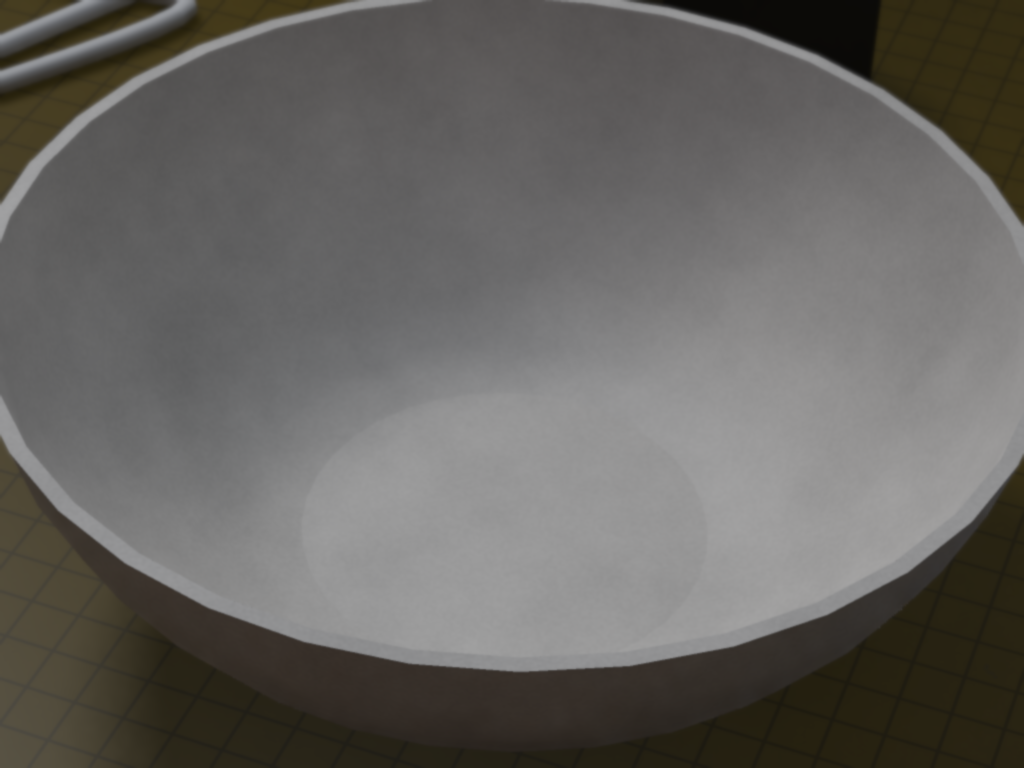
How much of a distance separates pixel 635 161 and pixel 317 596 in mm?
120

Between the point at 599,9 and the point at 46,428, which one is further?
the point at 599,9

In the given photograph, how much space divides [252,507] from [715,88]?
0.128m

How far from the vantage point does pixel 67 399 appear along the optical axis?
495 millimetres

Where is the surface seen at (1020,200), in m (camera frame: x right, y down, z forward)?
(0.116, -0.042, 0.610)

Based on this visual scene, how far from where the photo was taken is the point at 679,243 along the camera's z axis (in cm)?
55.4

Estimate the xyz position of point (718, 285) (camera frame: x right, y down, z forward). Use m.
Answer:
(0.042, -0.020, 0.550)

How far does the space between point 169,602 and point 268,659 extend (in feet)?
0.060

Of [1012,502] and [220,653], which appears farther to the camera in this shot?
[1012,502]

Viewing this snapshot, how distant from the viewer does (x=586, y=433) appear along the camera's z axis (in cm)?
53.9

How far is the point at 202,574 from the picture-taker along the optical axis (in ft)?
1.617

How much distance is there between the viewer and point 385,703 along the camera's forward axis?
0.420m

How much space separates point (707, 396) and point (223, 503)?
10.1 centimetres

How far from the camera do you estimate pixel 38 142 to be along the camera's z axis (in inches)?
24.32

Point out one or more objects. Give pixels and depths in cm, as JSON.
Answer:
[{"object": "bowl", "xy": [510, 362], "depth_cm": 55.3}]

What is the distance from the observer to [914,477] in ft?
1.629

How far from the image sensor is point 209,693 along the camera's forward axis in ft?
1.602

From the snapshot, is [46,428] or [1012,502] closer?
[46,428]
